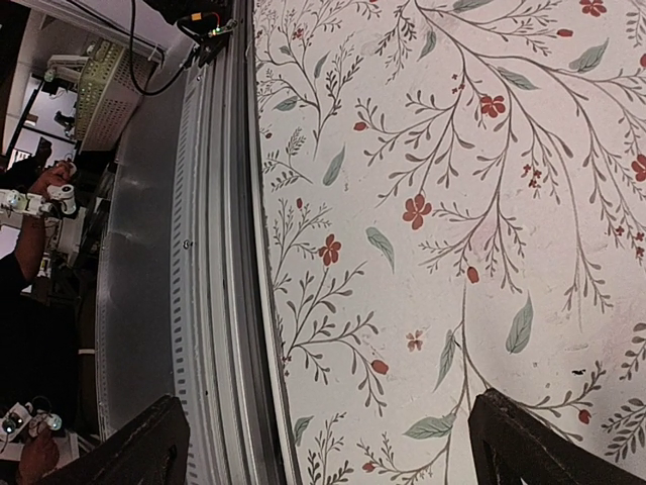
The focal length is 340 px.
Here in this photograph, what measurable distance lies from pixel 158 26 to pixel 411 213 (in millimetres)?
811

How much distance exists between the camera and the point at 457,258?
163 millimetres

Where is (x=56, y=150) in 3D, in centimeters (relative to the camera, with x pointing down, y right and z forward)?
(-92.9, -278.8, 273.8)

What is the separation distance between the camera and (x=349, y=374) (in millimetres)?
189

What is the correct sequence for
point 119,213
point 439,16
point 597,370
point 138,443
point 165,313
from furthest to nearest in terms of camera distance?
point 119,213 → point 165,313 → point 439,16 → point 597,370 → point 138,443

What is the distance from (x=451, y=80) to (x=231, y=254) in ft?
0.728

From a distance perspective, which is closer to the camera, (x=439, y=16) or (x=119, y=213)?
(x=439, y=16)

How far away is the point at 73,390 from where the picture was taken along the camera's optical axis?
2.299ft

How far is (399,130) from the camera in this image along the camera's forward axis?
0.664ft

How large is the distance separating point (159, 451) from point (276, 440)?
18.8 centimetres

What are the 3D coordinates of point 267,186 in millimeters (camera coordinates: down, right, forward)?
(-44, -47, 280)

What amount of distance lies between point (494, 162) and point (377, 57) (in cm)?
12.8

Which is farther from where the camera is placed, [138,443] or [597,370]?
[597,370]

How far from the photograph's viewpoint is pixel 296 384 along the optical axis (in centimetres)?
21.4

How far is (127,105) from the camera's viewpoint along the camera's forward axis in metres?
0.731

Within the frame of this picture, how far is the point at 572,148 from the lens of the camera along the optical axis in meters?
0.131

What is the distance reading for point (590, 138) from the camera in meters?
0.125

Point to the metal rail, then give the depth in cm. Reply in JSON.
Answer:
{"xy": [212, 303], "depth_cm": 30.1}
